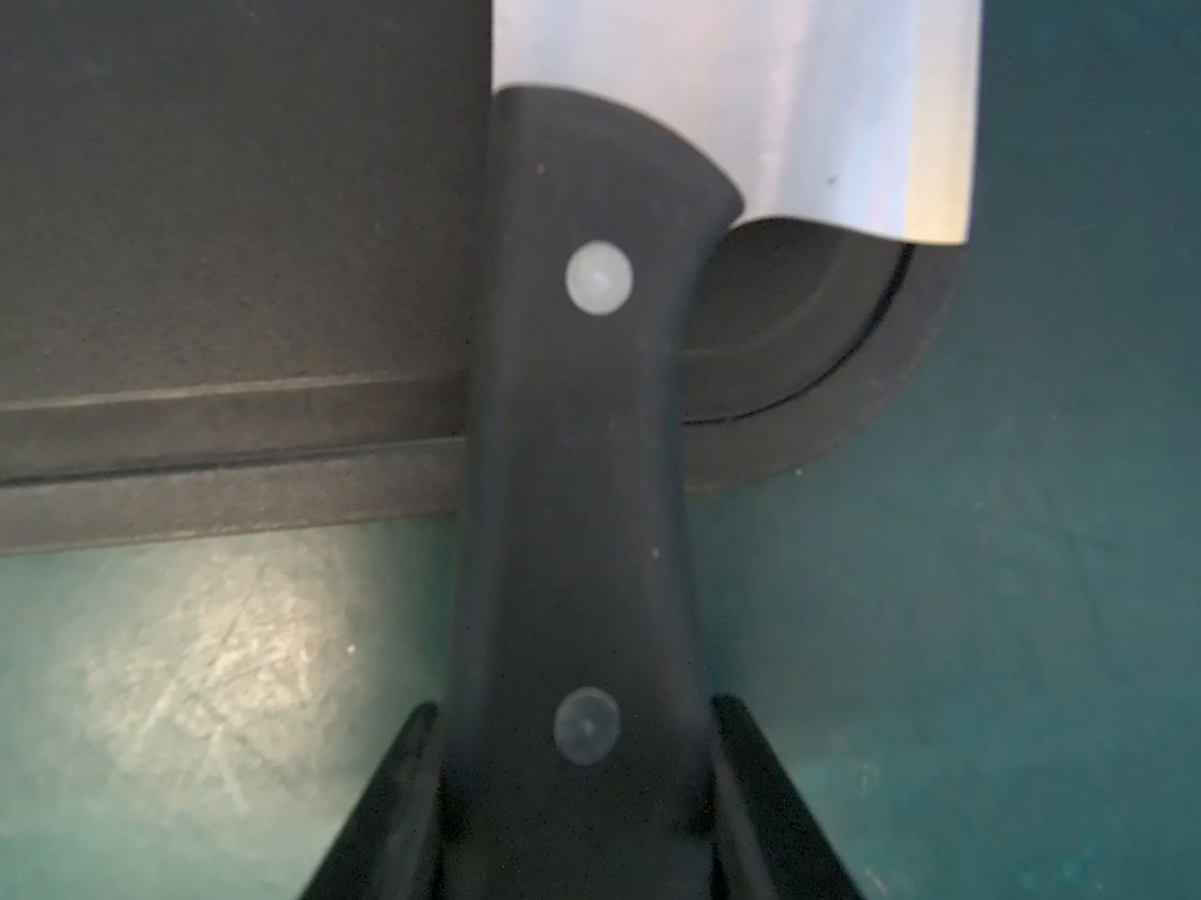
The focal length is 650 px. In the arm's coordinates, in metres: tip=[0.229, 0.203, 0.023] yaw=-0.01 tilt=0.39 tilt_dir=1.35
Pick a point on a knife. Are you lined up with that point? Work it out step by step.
Knife: pixel (730, 9)
Spot straight below the gripper: (582, 773)
Offset right in the picture: about 0.020 m
Offset up in the picture: about 0.101 m
Picture right, in the arm's axes = (cos(yaw), sin(yaw)) = (cos(-0.01), sin(-0.01)) = (1.000, -0.010)
Picture up, in the arm's axes = (-sin(yaw), cos(yaw)) = (0.010, 1.000)
Move = offset right * picture right + offset up * picture up = 0.020 * (1.000, -0.010) + 0.101 * (0.010, 1.000) = (0.021, 0.101) m
Target = tip + move = (0.229, 0.203) + (0.021, 0.101) = (0.250, 0.304) m
Length of the move = sqrt(0.021^2 + 0.101^2) = 0.103 m
Lined up (within 0.02 m)? 0.103 >= 0.02, so no
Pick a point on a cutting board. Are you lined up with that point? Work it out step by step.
Cutting board: pixel (26, 130)
Spot straight below the gripper: (582, 773)
Offset right in the picture: about -0.078 m
Offset up in the picture: about 0.085 m
Picture right, in the arm's axes = (cos(yaw), sin(yaw)) = (cos(-0.01), sin(-0.01)) = (1.000, -0.010)
Picture up, in the arm's axes = (-sin(yaw), cos(yaw)) = (0.010, 1.000)
Move = offset right * picture right + offset up * picture up = -0.078 * (1.000, -0.010) + 0.085 * (0.010, 1.000) = (-0.077, 0.086) m
Target = tip + move = (0.229, 0.203) + (-0.077, 0.086) = (0.152, 0.289) m
Length of the move = sqrt((-0.077)^2 + 0.086^2) = 0.115 m
Lined up (within 0.02 m)? 0.115 >= 0.02, so no
